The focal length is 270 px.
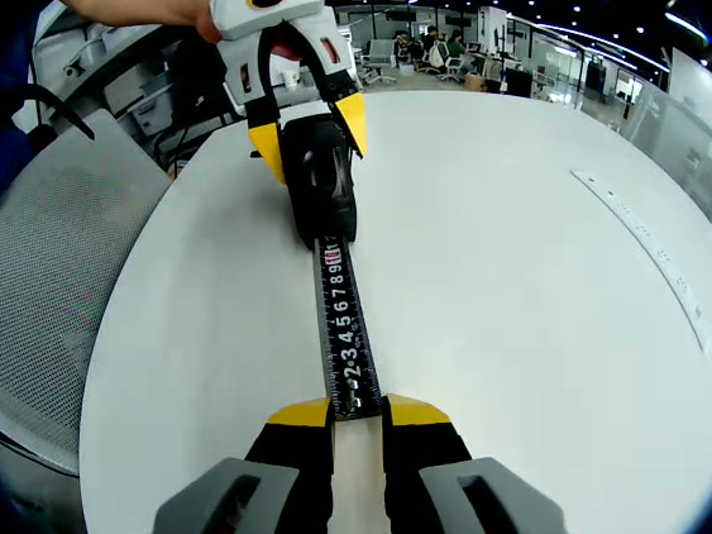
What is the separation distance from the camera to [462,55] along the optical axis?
10.726ft

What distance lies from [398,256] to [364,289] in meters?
0.036

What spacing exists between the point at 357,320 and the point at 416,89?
13.628 feet

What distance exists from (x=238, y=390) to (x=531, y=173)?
34.9 cm

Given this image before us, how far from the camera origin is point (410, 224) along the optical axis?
20.7 cm

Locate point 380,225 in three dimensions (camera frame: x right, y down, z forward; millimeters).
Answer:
(19, -32, 209)

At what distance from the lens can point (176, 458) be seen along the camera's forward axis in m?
0.100

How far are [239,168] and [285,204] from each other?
0.142 m

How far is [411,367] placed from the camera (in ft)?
0.436

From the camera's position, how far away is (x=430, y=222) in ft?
0.680

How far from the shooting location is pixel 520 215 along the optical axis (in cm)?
20.5

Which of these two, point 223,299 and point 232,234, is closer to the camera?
point 223,299

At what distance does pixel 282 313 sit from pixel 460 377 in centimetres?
11.3

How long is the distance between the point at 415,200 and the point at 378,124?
21.7 cm

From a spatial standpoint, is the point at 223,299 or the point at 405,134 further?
the point at 405,134

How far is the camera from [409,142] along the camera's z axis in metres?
0.317

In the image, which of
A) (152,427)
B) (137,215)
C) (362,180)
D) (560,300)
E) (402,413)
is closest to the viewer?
(402,413)

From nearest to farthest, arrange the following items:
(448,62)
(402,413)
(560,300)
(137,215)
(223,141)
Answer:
1. (402,413)
2. (560,300)
3. (137,215)
4. (223,141)
5. (448,62)

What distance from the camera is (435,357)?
0.135m

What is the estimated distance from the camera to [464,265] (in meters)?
0.175

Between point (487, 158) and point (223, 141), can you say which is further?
point (223, 141)

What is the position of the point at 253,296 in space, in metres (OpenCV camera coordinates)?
(-0.071, 0.020, 0.176)

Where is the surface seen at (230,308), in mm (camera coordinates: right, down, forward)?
(-86, 28, 170)
